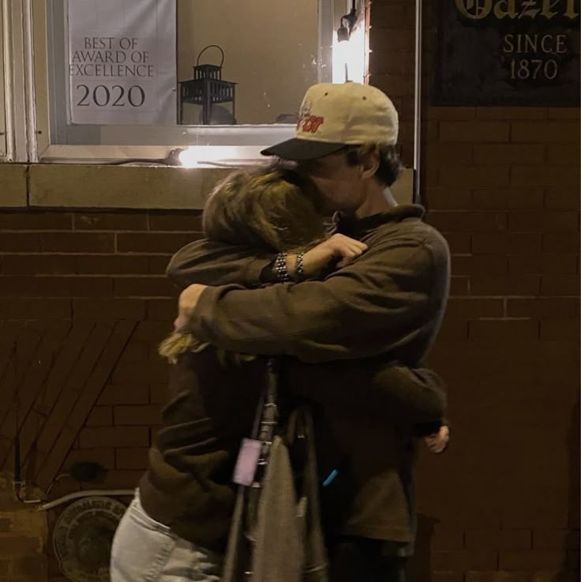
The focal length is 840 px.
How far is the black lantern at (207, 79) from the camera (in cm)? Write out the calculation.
Edges: (207, 45), (207, 124)
Actual size ≈ 31.3 cm
Size in pixels = 124 - 45 = 79 px
Depth = focal length · actual size / size in pixels = 840 · 31.3 / 79 = 332.8 cm
